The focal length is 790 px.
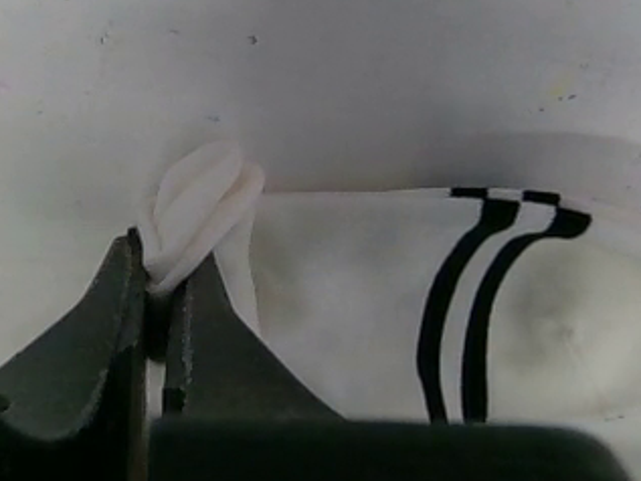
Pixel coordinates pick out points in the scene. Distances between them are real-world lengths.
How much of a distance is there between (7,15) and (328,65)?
55 mm

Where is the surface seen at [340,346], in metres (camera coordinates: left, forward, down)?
(-0.004, 0.192, 0.025)

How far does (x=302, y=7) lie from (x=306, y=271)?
0.06 meters

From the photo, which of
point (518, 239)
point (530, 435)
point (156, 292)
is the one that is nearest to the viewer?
point (530, 435)

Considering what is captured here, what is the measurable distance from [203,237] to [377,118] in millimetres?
40

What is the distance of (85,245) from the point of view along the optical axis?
0.16m

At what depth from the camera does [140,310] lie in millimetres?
105

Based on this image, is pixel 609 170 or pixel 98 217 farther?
pixel 609 170

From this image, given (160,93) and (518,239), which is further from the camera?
(518,239)

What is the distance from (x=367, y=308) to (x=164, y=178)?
6.0cm

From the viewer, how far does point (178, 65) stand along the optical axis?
0.432 ft

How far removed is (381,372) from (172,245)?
0.08 metres

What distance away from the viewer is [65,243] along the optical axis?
15.4cm

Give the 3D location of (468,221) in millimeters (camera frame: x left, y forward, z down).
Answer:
(-30, 171, -4)

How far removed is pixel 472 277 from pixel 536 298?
0.74 inches

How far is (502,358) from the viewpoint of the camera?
0.20 metres

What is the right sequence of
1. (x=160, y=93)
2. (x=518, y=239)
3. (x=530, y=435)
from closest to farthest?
(x=530, y=435) → (x=160, y=93) → (x=518, y=239)

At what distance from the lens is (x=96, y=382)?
0.262ft

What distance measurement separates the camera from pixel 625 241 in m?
0.18

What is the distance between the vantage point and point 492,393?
212 mm

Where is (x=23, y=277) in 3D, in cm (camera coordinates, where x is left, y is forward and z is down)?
(6.1, 15.9, 0.8)

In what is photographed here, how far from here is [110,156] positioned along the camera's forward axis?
142 mm

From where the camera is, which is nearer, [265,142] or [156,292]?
[156,292]
